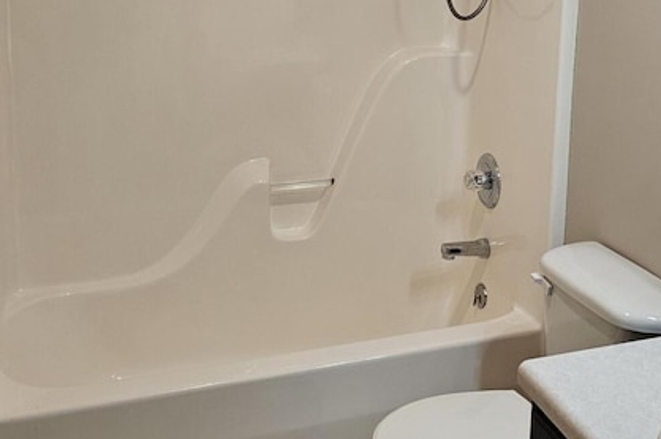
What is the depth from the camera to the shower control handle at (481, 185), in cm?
270.6
